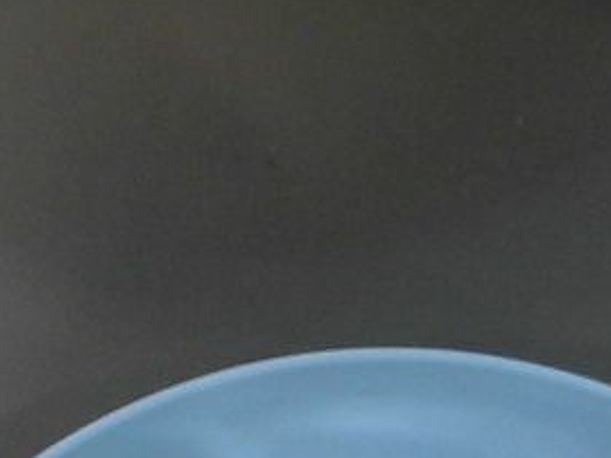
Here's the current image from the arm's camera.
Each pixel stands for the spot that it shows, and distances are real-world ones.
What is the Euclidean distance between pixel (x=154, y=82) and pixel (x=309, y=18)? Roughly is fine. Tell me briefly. I'd say 1 inch.
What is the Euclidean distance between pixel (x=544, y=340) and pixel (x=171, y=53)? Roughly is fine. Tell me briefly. I'd say 3 inches.
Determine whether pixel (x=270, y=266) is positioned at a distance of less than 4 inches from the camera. no
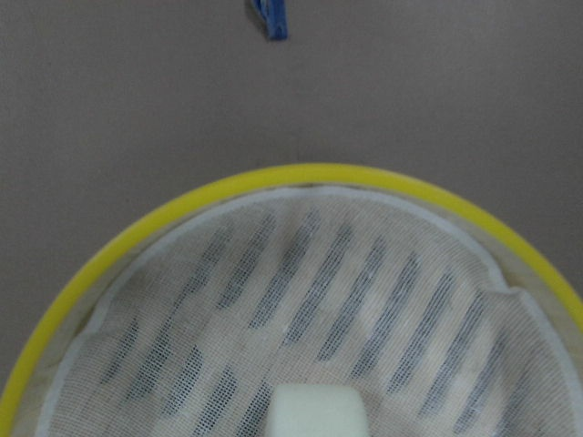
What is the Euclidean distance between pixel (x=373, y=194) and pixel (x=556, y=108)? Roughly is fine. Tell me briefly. I'd say 5 inches.
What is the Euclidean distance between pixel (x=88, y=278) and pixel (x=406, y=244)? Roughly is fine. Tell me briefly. I'd say 5 inches.
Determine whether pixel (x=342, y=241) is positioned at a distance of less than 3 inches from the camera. no
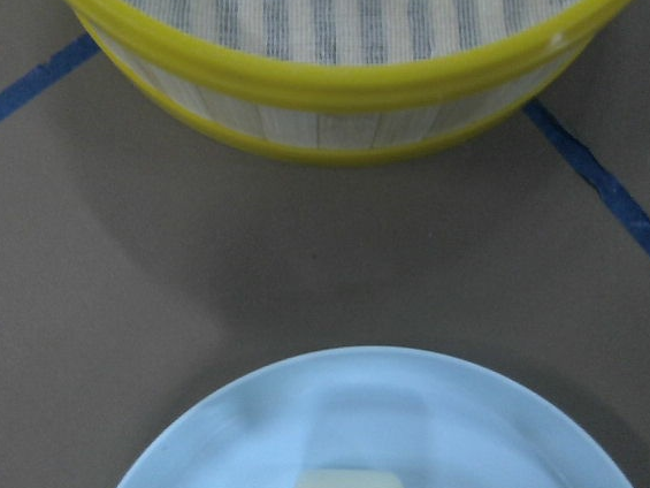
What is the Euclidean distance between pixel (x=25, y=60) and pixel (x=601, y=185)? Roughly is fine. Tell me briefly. I'd say 9 inches.
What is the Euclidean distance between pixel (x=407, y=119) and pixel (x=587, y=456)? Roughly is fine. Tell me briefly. I'd say 5 inches.
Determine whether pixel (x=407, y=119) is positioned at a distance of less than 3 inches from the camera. no
